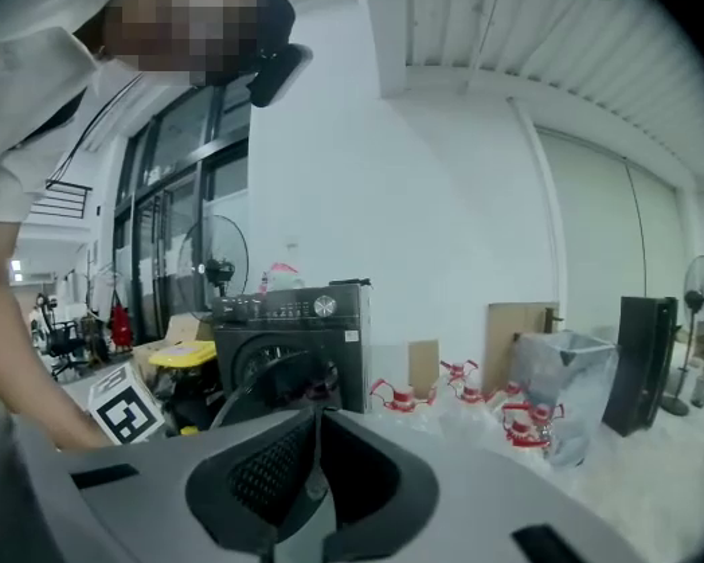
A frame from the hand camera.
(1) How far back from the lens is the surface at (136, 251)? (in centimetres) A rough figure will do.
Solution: 220 cm.
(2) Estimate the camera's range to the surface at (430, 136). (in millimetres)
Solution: 1366 mm.
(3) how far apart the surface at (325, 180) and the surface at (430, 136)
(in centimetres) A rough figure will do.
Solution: 87 cm.
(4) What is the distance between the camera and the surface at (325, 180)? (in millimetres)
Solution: 1461 mm.
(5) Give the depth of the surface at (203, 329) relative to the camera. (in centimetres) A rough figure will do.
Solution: 144 cm.
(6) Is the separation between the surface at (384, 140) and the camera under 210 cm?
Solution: Yes.
